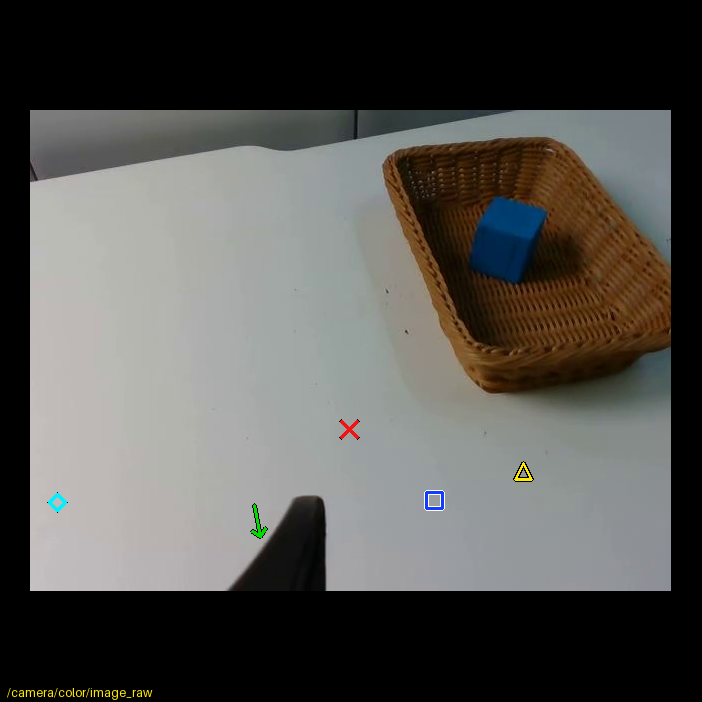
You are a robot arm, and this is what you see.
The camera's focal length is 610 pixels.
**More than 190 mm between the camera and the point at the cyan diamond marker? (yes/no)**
yes

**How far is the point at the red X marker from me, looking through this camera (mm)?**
476 mm

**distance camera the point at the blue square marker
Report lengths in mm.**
437 mm

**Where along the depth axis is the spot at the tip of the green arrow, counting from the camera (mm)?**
418 mm

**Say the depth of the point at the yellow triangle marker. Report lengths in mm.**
453 mm

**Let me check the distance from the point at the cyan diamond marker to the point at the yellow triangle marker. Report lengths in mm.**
333 mm

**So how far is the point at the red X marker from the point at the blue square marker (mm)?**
85 mm

